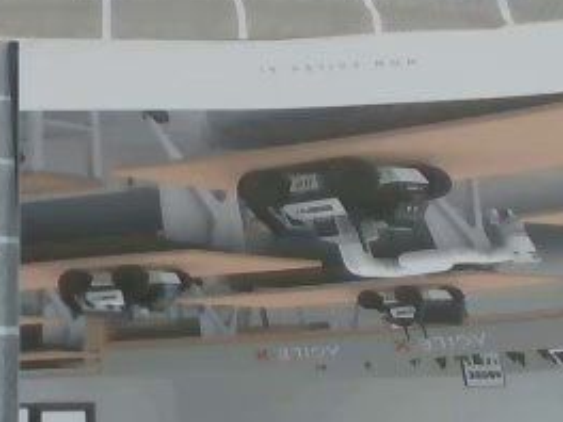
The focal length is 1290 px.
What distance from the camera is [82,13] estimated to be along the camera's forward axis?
0.45 meters

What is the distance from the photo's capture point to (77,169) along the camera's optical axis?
36.8 cm

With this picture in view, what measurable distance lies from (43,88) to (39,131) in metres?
0.03

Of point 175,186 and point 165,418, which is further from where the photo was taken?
point 175,186

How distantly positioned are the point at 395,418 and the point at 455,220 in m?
0.08

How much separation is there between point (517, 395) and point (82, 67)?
0.19 meters

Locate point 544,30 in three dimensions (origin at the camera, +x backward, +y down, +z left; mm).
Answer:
(-435, -57, -83)

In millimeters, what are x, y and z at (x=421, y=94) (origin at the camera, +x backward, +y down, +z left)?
(-400, -34, -41)

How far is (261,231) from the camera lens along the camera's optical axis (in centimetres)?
34.8

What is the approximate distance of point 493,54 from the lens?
0.42 meters

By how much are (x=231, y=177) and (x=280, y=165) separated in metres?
0.01

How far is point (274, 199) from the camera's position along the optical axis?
0.36 m

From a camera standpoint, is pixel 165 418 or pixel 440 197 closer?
pixel 165 418

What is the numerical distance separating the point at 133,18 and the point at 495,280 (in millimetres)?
179

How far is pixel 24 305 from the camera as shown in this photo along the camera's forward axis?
0.32 meters

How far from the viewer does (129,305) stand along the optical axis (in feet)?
1.05

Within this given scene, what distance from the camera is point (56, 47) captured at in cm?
42.6

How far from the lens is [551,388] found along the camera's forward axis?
0.30m

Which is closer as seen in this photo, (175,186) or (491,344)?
(491,344)

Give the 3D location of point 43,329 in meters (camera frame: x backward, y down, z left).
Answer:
(-0.311, 0.029, 0.058)

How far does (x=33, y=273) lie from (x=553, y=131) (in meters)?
0.16
